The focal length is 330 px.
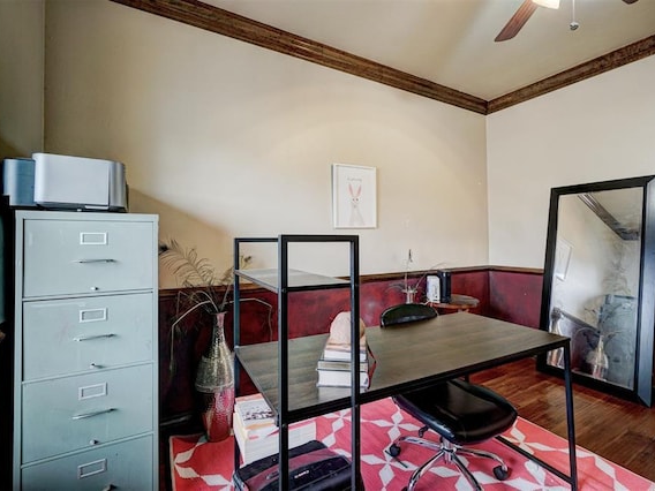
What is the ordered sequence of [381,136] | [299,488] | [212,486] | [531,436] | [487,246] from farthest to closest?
1. [487,246]
2. [381,136]
3. [531,436]
4. [212,486]
5. [299,488]

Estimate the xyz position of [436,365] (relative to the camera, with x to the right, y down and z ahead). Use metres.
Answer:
(0.42, 0.46, 1.26)

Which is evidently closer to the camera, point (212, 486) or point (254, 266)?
point (212, 486)

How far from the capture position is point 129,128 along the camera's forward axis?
208 cm

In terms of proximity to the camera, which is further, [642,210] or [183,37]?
[642,210]

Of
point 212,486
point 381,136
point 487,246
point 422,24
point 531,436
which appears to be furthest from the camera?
point 487,246

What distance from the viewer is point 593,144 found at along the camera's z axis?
305 centimetres

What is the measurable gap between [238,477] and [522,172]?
3778mm

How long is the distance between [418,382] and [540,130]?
11.2ft

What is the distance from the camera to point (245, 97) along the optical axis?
2440 millimetres

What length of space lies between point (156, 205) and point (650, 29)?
12.9ft

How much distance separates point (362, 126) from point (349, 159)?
356 mm

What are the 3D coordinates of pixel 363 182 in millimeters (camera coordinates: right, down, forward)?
(329, -571, 2971)

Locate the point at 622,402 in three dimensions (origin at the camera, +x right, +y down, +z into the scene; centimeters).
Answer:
(228, 122, 255)

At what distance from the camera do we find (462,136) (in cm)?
369

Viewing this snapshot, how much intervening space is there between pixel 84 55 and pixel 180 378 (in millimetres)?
2089

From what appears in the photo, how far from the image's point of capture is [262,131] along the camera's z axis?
98.6 inches

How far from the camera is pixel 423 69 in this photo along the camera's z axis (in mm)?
3154

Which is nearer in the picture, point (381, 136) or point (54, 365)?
point (54, 365)

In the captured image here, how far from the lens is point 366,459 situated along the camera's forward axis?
75.5 inches

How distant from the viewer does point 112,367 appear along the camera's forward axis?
1485mm

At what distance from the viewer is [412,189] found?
10.8 feet

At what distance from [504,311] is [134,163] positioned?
3787 millimetres
